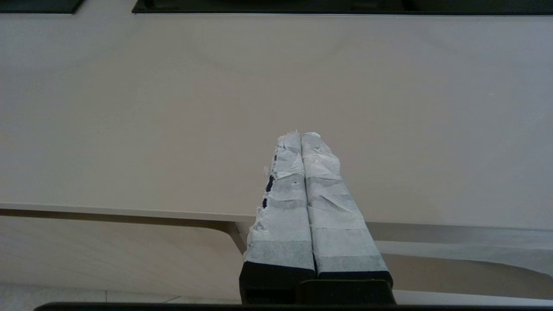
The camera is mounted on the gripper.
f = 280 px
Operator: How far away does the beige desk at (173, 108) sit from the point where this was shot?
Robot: 29.5 cm
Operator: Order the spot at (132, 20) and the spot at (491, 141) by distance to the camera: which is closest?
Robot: the spot at (491, 141)
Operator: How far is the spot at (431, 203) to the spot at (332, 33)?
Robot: 23.9 cm
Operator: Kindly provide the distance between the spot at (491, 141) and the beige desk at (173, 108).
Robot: 31.5 cm
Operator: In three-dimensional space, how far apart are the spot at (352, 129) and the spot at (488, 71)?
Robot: 18.2 cm
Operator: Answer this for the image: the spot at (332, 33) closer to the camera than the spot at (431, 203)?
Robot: no
